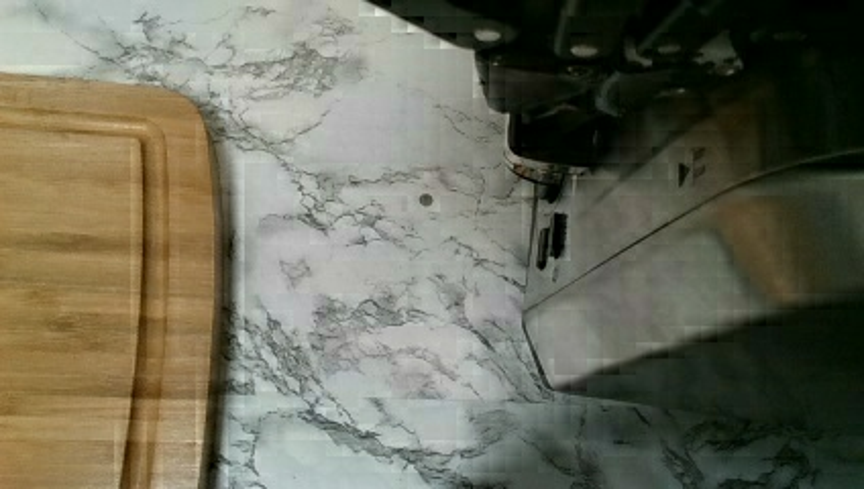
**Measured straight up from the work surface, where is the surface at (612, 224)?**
10.6 cm

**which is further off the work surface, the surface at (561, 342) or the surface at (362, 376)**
The surface at (561, 342)

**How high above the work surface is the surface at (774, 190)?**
16.1 cm

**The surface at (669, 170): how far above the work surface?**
13.7 cm

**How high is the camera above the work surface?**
26.1 cm

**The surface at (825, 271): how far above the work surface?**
16.2 cm

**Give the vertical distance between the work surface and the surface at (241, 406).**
0.0 cm

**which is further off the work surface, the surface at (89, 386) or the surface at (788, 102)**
The surface at (788, 102)

